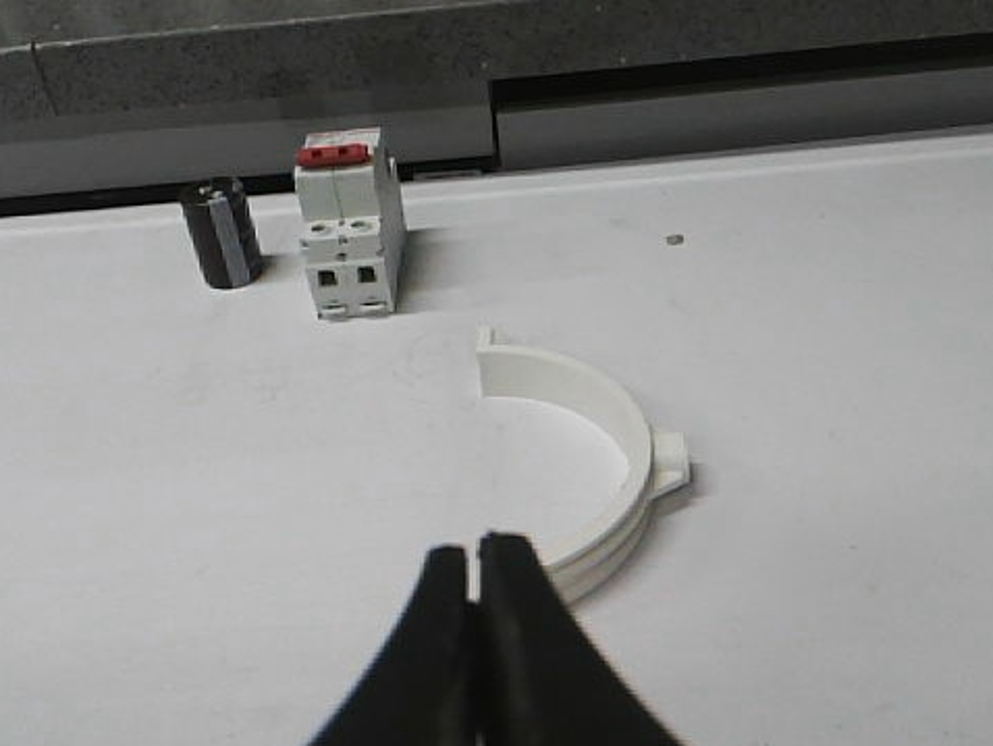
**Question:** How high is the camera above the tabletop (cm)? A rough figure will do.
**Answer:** 24 centimeters

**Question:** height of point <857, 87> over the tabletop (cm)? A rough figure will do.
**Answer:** 3 centimeters

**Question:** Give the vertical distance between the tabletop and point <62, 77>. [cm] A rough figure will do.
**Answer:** 8 centimeters

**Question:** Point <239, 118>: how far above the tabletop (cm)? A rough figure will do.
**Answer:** 4 centimeters

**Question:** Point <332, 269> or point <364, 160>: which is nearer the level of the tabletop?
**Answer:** Point <332, 269>

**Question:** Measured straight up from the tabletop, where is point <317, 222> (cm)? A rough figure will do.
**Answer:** 4 centimeters

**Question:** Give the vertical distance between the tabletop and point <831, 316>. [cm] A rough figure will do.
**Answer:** 0 centimeters

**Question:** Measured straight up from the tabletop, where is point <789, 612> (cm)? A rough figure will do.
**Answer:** 0 centimeters

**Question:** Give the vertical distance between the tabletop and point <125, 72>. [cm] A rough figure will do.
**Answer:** 8 centimeters

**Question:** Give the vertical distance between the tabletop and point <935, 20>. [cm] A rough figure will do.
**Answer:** 7 centimeters

